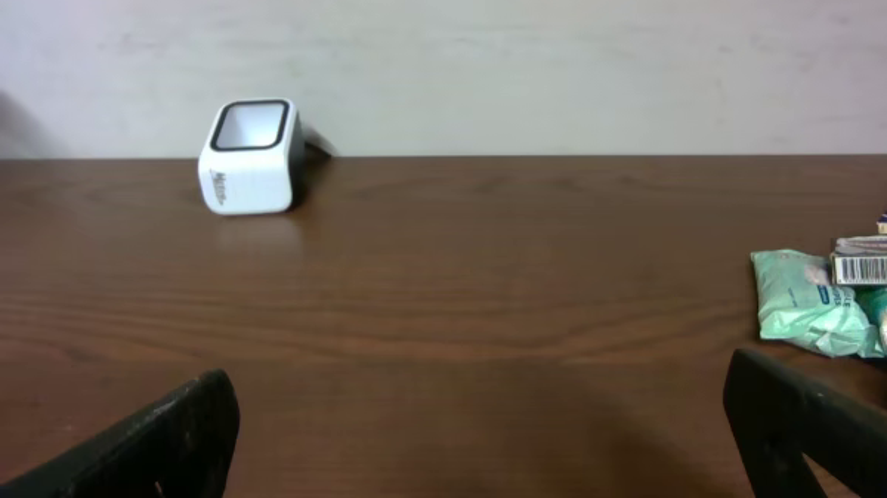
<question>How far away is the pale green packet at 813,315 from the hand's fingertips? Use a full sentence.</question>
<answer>The distance from the fingertips to the pale green packet at 813,315 is 31.7 cm.</answer>
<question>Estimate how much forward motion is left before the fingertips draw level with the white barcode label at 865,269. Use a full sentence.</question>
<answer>The axial distance from the jaws to the white barcode label at 865,269 is 21.6 cm.</answer>
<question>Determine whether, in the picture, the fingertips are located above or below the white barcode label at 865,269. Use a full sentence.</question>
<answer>In the picture, the fingertips are below the white barcode label at 865,269.</answer>
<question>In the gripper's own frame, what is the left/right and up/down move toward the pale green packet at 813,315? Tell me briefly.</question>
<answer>Move 22.7 cm to the right and 11.1 cm down.</answer>
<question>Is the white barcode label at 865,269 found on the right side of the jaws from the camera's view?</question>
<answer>Yes.</answer>
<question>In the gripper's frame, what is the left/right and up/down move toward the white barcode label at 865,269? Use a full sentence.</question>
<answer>Move the gripper 27.1 cm to the right and 8.9 cm down.</answer>
